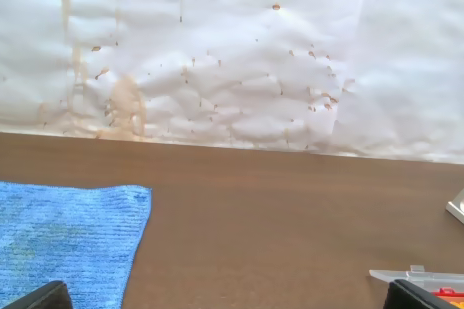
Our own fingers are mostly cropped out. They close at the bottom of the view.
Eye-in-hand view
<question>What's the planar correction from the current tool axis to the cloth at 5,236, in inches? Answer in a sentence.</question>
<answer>Move 9.8 in left and 5.4 in down.</answer>
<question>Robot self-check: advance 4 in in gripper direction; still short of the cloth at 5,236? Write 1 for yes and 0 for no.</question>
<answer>1</answer>
